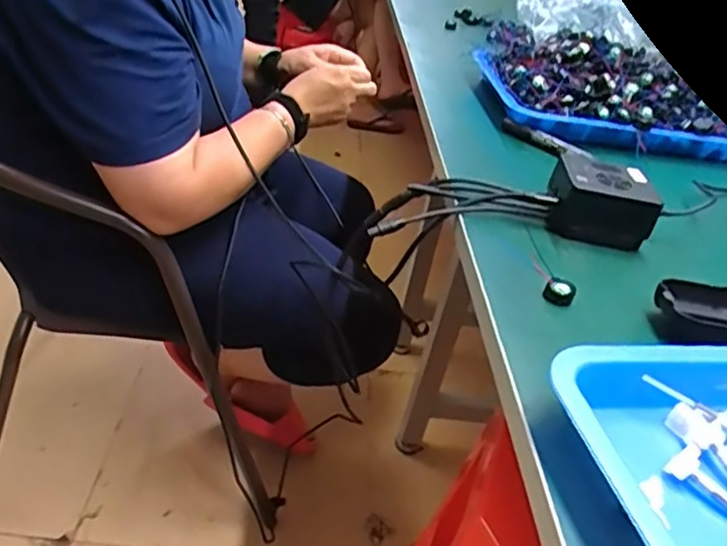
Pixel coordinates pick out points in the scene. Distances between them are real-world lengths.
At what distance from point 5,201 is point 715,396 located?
76.2 centimetres

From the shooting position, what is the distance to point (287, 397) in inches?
46.04

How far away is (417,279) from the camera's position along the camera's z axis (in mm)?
1469

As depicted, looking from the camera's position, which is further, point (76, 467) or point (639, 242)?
point (76, 467)

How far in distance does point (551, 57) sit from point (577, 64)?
3.1cm

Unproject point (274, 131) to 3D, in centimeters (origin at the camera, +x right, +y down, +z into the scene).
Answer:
(-11.6, -18.1, 79.9)

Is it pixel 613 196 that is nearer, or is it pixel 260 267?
pixel 613 196

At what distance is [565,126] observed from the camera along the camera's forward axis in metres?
0.75

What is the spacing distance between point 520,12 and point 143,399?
1130 millimetres

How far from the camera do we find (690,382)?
403 millimetres

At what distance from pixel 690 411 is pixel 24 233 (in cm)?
76.9

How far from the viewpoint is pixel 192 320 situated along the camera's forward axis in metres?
0.91

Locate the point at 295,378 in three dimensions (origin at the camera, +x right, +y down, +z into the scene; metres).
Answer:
(-0.111, 0.172, 1.010)

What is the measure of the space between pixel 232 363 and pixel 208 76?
0.58m

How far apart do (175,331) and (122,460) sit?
1.331 feet

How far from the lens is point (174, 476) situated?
3.842 ft

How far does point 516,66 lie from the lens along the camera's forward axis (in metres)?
0.81

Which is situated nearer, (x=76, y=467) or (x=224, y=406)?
(x=224, y=406)

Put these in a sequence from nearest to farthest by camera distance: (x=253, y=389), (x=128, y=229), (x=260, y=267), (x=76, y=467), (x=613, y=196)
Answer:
(x=613, y=196), (x=128, y=229), (x=260, y=267), (x=253, y=389), (x=76, y=467)

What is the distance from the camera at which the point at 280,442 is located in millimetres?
1183

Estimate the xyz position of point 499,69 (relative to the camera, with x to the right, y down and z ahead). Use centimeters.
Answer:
(17.7, -26.4, 82.8)

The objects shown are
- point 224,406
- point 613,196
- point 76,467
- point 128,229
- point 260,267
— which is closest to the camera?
point 613,196

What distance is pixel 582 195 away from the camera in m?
0.54
